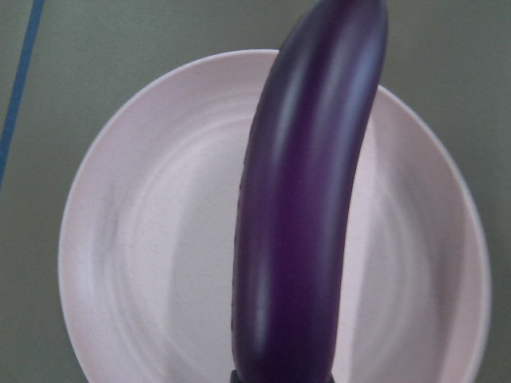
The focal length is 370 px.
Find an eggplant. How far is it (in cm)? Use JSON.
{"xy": [307, 129], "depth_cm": 11.1}
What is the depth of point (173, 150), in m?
0.252
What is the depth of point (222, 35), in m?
0.269
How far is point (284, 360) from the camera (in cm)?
11.1
